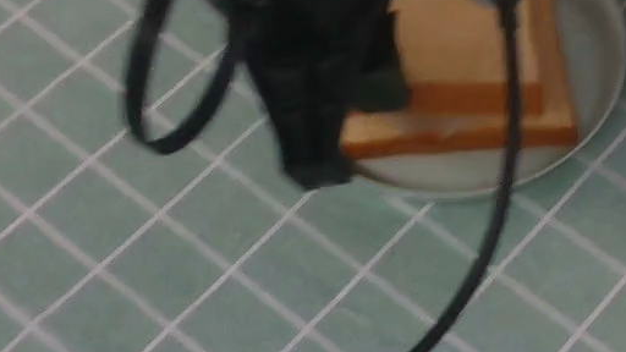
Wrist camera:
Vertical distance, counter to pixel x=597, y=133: 0 millimeters
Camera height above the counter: 467 millimeters
